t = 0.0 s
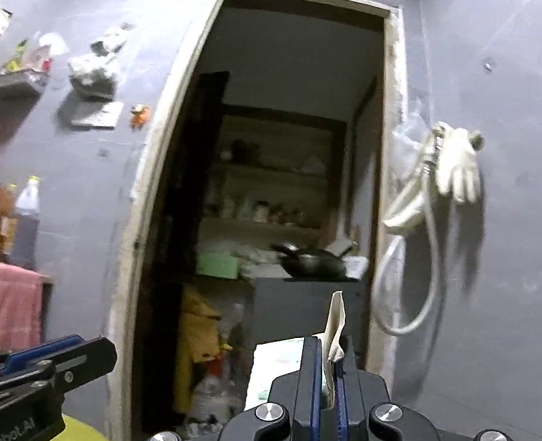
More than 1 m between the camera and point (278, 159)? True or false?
True
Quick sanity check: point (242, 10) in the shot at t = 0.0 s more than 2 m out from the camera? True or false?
False
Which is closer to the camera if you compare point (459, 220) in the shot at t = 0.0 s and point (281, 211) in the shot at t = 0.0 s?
The closer one is point (459, 220) in the shot at t = 0.0 s.
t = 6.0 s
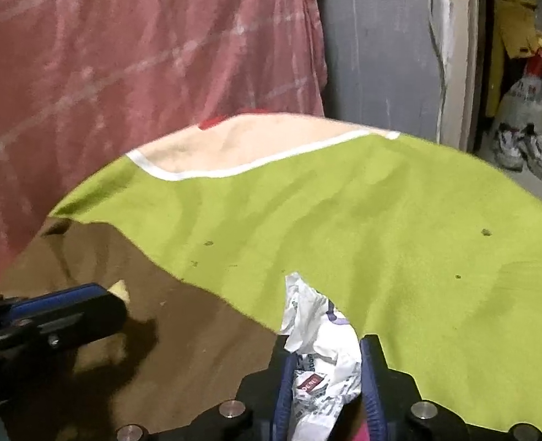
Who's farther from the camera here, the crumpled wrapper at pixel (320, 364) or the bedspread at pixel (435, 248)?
The farther one is the bedspread.
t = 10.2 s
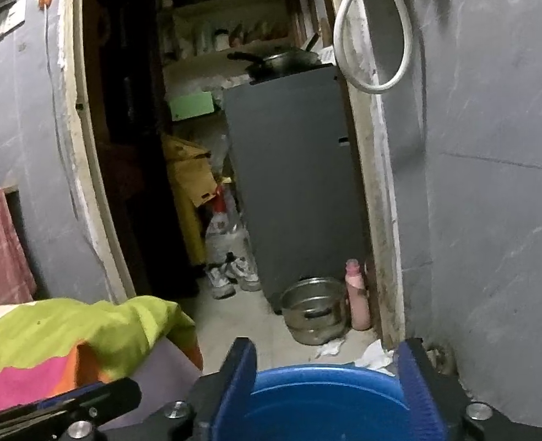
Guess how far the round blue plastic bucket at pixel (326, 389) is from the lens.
Maybe 0.3 m.
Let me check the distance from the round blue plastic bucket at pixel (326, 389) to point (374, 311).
That's roughly 0.7 m.
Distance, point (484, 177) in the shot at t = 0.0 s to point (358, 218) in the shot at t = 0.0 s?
Close to 1.2 m.
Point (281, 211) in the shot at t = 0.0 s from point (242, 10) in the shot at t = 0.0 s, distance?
About 1.3 m.
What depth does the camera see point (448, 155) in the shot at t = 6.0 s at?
Looks like 0.2 m.
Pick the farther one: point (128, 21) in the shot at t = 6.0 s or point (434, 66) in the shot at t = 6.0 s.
Point (434, 66) in the shot at t = 6.0 s.
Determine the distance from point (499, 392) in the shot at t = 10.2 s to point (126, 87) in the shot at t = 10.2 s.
About 1.8 m, straight-line.
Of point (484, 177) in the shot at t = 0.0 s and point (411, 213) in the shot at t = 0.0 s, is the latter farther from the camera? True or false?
True
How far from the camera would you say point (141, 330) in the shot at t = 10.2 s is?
The depth is 0.3 m.
